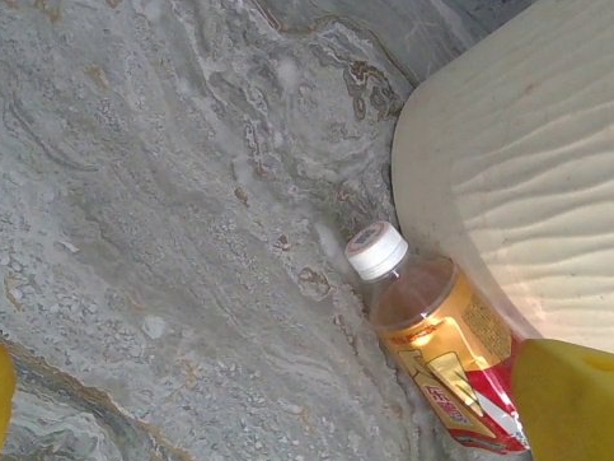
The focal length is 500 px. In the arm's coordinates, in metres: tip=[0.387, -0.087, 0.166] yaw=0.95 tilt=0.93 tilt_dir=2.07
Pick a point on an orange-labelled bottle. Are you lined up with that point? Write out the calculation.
Orange-labelled bottle: pixel (436, 339)
Spot straight below the gripper: (89, 370)
Error right in the image ≈ 0.154 m
Error up in the image ≈ 0.014 m
Image right, in the arm's axes = (cos(yaw), sin(yaw)) = (cos(0.95), sin(0.95)) = (0.582, 0.813)
Image up, in the arm's axes = (-sin(yaw), cos(yaw)) = (-0.813, 0.582)
Move = error right × image right + error up × image up = 0.154 × (0.582, 0.813) + 0.014 × (-0.813, 0.582) = (0.078, 0.133) m
Target = tip + move = (0.387, -0.087) + (0.078, 0.133) = (0.465, 0.046) m
Distance to move = √(0.078² + 0.133²) = 0.154 m
Lined up (within 0.02 m)? 0.154 ≥ 0.02, so no
